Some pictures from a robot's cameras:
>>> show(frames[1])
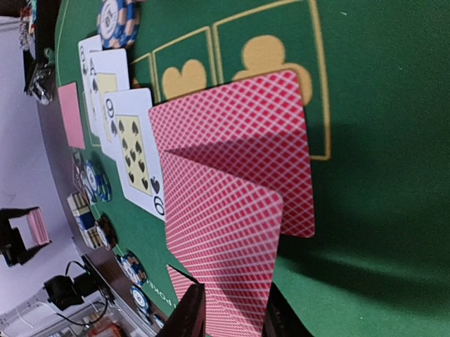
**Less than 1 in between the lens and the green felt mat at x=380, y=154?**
no

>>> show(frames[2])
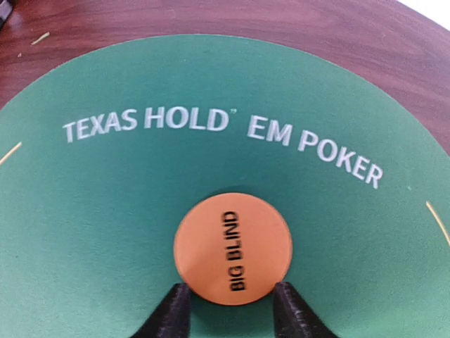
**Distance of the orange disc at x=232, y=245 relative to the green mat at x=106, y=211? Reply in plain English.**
About 2.4 in, straight-line.

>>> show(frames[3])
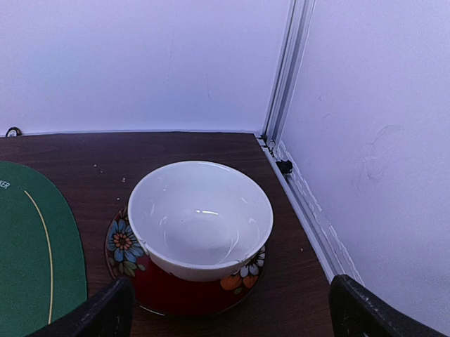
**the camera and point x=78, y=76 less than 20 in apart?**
yes

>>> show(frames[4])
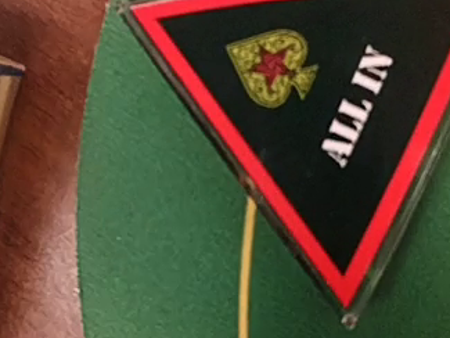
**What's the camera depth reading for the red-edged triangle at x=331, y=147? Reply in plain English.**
2.8 in or so.

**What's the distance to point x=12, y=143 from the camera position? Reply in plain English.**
It's 3.8 in away.

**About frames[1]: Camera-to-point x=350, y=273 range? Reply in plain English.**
Depth: 3.1 in.

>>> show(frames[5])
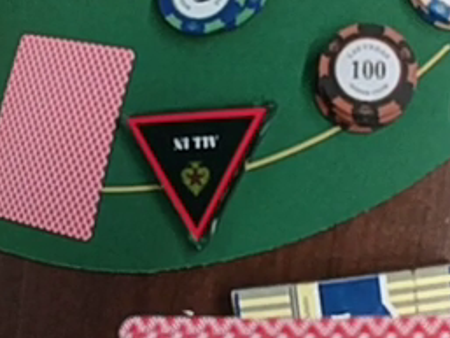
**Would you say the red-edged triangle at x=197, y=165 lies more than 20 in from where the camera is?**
no

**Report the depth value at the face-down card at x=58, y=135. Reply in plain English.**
Its depth is about 10.6 in.

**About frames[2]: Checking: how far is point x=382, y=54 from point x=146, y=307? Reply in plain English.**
Around 7.7 in.

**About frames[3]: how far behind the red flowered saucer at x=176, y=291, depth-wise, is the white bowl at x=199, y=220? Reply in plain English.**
It's 1.7 in farther away.

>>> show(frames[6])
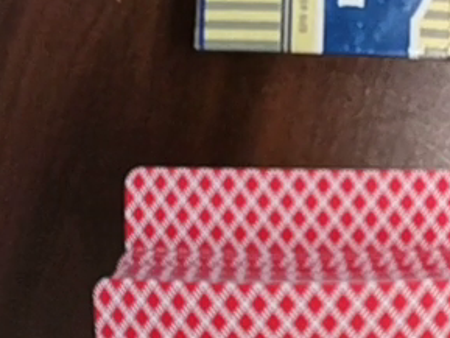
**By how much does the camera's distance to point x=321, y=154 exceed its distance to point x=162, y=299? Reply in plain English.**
Point x=321, y=154 sits 3.4 in further back.

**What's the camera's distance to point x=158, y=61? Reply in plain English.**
Maybe 6.3 in.

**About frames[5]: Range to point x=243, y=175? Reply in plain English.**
Around 9.8 in.

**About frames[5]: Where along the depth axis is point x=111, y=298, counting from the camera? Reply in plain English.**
Somewhere near 10.2 in.

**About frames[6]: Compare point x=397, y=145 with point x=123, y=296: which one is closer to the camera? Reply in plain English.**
Point x=123, y=296 is closer.

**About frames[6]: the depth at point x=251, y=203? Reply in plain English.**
Roughly 3.3 in.

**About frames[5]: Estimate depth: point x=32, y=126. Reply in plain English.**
Roughly 10.7 in.

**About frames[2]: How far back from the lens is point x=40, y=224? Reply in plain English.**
The camera is 3.8 in from point x=40, y=224.

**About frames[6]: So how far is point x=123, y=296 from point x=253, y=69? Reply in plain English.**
Straight line: 3.9 in.

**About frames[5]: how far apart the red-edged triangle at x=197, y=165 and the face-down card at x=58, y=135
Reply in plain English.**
2.8 in or so.

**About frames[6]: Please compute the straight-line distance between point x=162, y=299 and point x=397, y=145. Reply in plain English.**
Approximately 4.2 in.

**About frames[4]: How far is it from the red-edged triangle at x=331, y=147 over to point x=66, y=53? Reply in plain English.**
Close to 2.3 in.

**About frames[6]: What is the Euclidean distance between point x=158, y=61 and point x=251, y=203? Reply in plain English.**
That's roughly 3.5 in.

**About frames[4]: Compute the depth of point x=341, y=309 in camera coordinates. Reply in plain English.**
Roughly 2.9 in.

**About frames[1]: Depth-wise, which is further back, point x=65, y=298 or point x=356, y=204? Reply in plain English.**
Point x=65, y=298, by depth.

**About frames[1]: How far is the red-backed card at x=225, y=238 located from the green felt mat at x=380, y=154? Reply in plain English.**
About 2.6 in, straight-line.

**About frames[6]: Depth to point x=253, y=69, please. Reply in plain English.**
Looks like 6.2 in.

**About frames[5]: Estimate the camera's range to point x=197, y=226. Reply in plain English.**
Roughly 9.5 in.

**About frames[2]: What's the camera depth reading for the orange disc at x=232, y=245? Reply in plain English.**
About 3.8 in.

